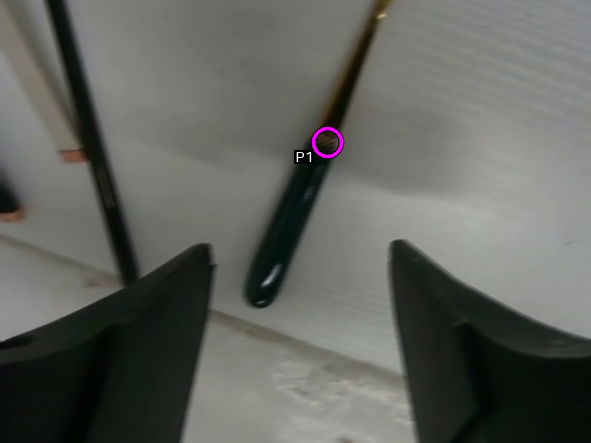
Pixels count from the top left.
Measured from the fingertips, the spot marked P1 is 4 centimeters away.
